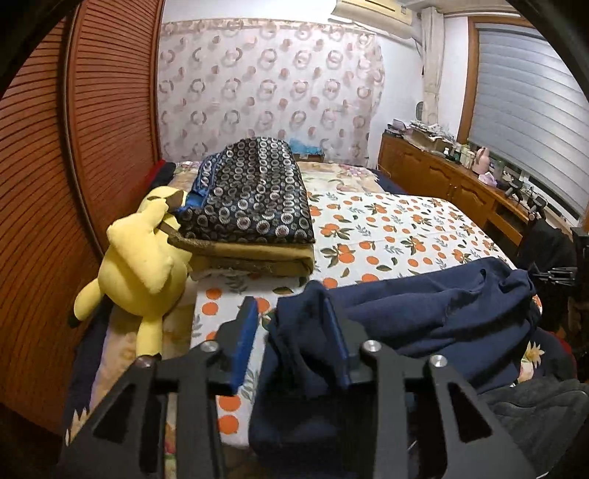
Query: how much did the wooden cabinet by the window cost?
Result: Can't tell the cabinet's price from a photo.
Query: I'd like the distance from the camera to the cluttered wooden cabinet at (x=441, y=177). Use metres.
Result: 1.45 m
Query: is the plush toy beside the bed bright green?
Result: no, it's yellow
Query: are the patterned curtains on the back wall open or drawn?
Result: drawn shut
